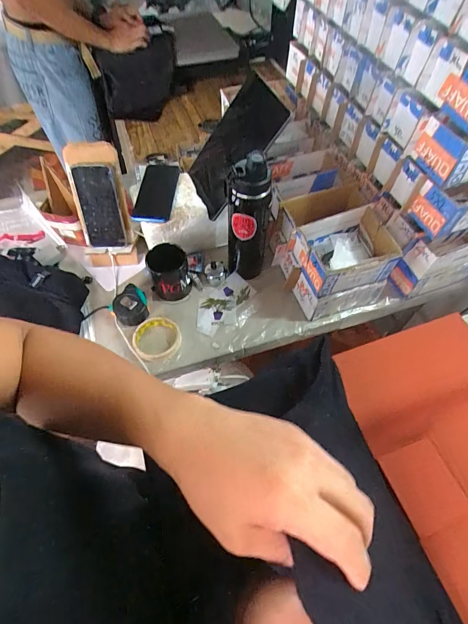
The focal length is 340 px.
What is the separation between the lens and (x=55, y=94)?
1.169 meters

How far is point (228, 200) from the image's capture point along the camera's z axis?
23.80 inches

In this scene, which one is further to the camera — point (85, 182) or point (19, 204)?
point (19, 204)

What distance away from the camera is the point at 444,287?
775 millimetres

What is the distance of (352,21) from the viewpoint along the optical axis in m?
0.664

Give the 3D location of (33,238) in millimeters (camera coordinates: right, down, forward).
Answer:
(-501, -185, 855)

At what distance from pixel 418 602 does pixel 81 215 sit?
82.6cm

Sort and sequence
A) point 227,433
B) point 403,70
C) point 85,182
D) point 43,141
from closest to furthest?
point 227,433, point 403,70, point 85,182, point 43,141

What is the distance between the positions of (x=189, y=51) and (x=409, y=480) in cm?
140.4

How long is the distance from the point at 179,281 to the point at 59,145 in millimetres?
1147

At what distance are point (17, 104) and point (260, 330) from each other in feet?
7.821

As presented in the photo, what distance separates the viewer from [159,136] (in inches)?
48.71

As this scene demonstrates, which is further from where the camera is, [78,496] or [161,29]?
[161,29]

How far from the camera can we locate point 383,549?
351 millimetres

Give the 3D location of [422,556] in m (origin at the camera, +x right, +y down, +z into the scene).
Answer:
(0.211, 0.274, 0.383)

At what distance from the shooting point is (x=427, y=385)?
503 mm

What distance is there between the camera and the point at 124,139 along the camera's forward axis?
46.87 inches

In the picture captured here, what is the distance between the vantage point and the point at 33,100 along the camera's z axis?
1.233m

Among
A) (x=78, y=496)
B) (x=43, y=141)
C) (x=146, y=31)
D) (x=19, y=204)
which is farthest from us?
(x=43, y=141)

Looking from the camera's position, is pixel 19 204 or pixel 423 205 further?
pixel 19 204

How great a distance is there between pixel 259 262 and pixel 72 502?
60.6 centimetres

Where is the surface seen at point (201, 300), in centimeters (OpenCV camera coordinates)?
(-7.1, -2.5, 75.4)

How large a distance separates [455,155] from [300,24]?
0.563m
